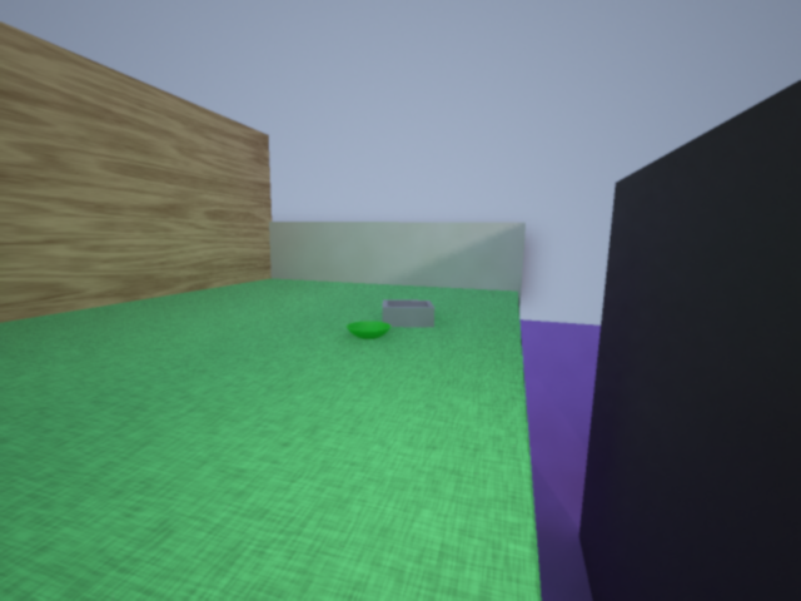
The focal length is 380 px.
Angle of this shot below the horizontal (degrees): 9
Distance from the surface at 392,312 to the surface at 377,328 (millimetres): 60
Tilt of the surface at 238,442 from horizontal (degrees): 0
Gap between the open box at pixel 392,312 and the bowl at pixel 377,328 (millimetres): 38
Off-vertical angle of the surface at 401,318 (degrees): 0
